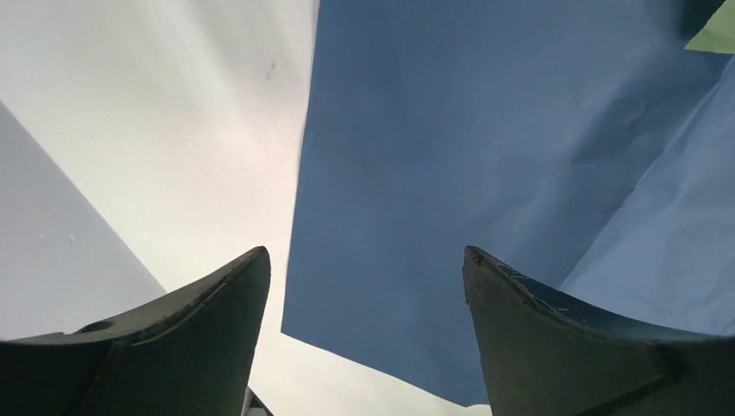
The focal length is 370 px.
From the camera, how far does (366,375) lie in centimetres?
30.6

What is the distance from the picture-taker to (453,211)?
0.631 feet

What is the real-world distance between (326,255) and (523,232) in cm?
11.3

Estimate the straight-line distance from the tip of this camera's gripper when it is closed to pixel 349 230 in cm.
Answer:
6.5

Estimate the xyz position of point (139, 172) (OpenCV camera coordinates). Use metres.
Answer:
(-0.134, -0.021, 0.216)

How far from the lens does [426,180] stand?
0.604 ft

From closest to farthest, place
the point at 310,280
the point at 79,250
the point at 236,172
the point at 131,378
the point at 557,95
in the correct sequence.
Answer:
1. the point at 131,378
2. the point at 557,95
3. the point at 236,172
4. the point at 310,280
5. the point at 79,250

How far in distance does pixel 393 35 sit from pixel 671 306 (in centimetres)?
20.7

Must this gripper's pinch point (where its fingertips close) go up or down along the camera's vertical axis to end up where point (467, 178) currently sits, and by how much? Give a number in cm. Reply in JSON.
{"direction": "up", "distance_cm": 3.3}

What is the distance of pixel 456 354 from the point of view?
0.266 meters

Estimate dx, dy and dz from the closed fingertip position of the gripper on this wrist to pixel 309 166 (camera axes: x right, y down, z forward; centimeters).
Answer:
(-2.9, -4.0, 4.2)

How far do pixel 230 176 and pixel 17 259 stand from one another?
0.173m

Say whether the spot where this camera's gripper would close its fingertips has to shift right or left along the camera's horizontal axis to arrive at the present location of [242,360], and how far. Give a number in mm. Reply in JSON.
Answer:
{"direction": "left", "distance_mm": 38}

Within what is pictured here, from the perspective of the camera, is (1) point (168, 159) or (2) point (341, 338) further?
(2) point (341, 338)

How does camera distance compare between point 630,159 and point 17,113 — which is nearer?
point 630,159

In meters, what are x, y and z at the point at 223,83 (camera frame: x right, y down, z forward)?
(-0.068, -0.059, 0.172)

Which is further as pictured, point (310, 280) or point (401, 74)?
point (310, 280)

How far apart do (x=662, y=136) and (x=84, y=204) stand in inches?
12.69

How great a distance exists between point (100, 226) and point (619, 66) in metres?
0.310

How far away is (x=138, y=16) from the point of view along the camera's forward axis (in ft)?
0.527

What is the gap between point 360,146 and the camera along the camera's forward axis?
0.179m

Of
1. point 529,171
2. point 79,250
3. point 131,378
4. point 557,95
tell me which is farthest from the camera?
point 79,250

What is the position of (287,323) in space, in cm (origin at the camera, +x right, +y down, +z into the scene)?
(-6.2, 8.6, 28.2)

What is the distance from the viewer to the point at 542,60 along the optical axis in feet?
0.467

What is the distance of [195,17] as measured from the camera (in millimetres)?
157

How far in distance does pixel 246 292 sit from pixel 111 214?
180mm

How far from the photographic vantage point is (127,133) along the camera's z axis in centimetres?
20.0
